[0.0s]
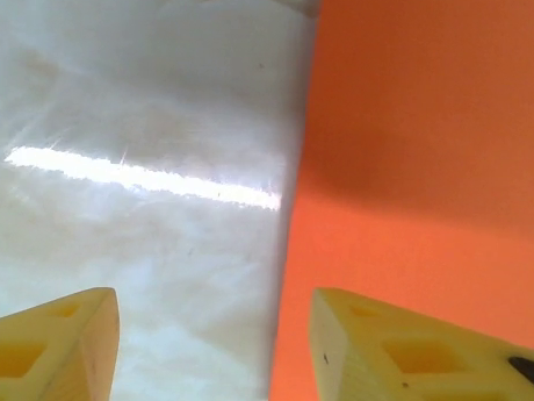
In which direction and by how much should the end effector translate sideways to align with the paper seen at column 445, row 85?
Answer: Just about 5.8 centimeters right.
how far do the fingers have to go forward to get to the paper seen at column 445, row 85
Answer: 4.0 centimeters ahead.
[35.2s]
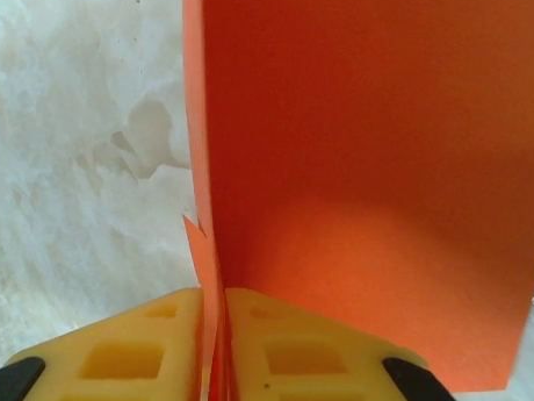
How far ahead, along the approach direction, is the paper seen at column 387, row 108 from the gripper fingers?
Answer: About 1.9 centimeters along the axis.
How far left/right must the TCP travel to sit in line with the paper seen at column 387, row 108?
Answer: 3.6 centimeters right, roughly.
